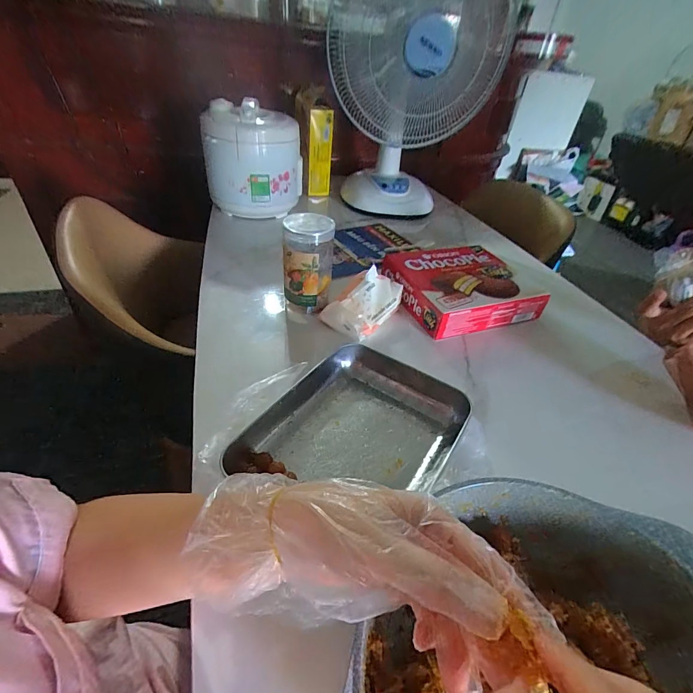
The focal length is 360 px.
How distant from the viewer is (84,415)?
1.757 metres

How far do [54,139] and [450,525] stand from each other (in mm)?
1444

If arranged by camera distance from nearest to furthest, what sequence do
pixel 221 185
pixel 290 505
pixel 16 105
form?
1. pixel 290 505
2. pixel 221 185
3. pixel 16 105

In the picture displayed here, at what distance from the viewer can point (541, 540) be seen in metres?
0.347

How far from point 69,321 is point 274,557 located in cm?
192.0

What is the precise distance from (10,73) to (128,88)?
0.451 m

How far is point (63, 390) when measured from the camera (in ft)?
5.545

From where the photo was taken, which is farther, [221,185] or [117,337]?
[117,337]

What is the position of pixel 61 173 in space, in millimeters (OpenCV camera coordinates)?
(-896, -543, 1146)

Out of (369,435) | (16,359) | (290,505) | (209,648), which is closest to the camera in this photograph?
(290,505)

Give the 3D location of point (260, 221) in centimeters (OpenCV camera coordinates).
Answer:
(-22.7, -32.7, 95.6)

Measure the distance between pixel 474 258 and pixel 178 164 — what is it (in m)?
0.801

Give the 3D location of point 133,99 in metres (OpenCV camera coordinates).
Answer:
(-0.502, -0.582, 0.860)

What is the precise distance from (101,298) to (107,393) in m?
1.387

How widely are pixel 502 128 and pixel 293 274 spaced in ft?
4.480

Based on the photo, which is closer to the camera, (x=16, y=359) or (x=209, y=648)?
(x=209, y=648)

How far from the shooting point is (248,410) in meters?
0.432

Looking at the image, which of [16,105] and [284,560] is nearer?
[284,560]

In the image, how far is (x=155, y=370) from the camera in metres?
1.716

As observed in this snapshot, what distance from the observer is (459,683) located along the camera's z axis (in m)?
0.182

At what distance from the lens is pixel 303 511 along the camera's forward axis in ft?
0.704

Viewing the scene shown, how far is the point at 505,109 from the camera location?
142.0cm

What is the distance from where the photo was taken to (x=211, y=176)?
3.054 ft
